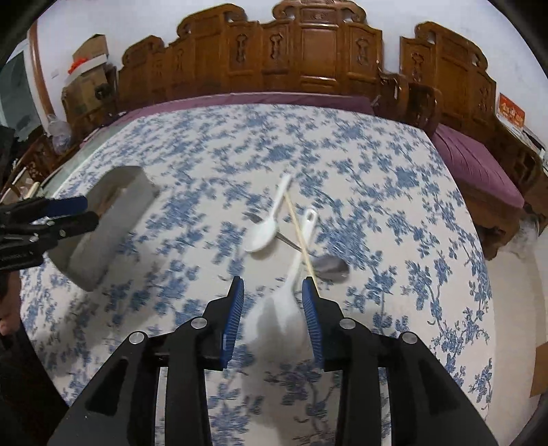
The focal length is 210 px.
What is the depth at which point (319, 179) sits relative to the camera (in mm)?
306

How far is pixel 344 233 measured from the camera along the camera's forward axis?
24.1cm

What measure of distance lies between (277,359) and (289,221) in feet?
0.516

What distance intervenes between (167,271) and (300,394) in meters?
0.192

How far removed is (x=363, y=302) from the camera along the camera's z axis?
0.187 meters

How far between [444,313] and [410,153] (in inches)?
13.22

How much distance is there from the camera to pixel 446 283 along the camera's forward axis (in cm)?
18.3

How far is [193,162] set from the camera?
1.192 ft

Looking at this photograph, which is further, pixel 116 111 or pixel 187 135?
pixel 116 111

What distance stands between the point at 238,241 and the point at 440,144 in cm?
79.2

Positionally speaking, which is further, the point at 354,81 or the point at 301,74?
the point at 301,74

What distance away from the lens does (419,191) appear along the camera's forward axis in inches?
11.14

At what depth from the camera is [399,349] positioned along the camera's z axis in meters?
0.060

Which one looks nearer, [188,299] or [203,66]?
[188,299]

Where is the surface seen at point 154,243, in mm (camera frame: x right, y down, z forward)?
(-157, 16, 250)

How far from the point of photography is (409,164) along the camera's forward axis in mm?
330

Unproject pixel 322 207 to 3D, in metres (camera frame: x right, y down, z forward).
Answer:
(0.065, -0.032, 0.269)

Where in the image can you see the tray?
(88, 253)
